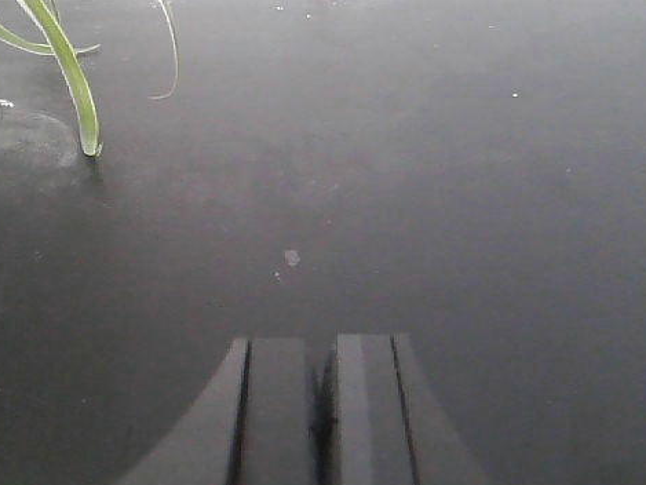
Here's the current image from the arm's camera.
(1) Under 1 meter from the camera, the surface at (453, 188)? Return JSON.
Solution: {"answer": true}
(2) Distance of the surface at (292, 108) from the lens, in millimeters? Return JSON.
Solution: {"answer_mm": 539}
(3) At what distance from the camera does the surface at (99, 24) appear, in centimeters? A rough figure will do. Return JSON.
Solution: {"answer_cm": 69}
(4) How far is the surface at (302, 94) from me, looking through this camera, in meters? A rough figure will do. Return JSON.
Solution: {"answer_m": 0.56}
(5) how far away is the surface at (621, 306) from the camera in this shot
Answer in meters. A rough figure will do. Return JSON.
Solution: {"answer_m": 0.35}
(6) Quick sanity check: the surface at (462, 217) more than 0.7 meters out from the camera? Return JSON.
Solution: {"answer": false}
